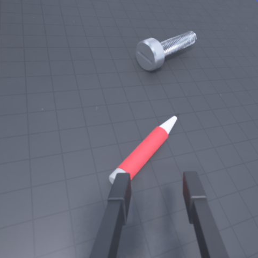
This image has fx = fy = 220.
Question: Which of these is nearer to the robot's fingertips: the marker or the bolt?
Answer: The marker.

